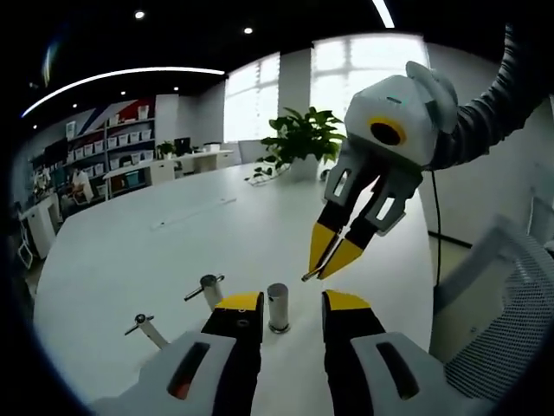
[request] Is it more than 7 m from the camera to point <218, 110>? Yes or no?
[reply] no
[request] Is it more than 7 m from the camera to point <254, 119>? Yes or no?
[reply] no
[request] Is it more than 2.6 m from the camera to point <145, 122>? Yes or no?
[reply] yes
[request] Is it more than 0.3 m from the camera to point <377, 196>? Yes or no?
[reply] no
[request] Is it more than 0.7 m from the camera to point <174, 227>? Yes or no?
[reply] no
[request] Is it more than 0.4 m from the camera to point <189, 253>? Yes or no?
[reply] no
[request] Depth to point <246, 81>, please.
[reply] approx. 3.27 m
[request] Estimate the true distance between point <189, 253> and point <174, 227>.
[reply] approx. 0.14 m
